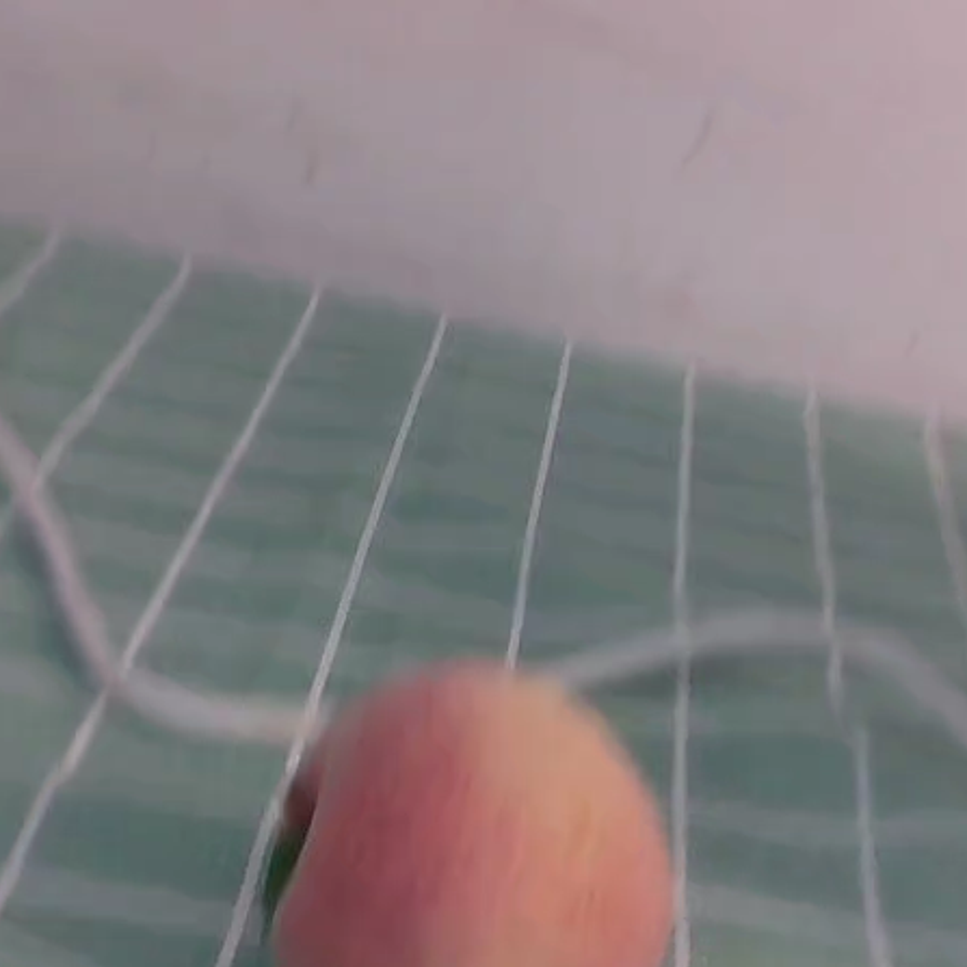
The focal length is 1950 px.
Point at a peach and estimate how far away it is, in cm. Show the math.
Position in the image: (472, 870)
Edge pixels: (271, 877), (671, 877)
Span in pixels = 671 - 271 = 400 px
Actual span ≈ 7.5 cm
Distance from the camera = focal length × actual span / span in pixels = 1950 × 7.5 / 400 = 36.6 cm
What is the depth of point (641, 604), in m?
0.556
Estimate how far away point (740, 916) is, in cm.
43.7
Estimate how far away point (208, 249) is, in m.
0.728
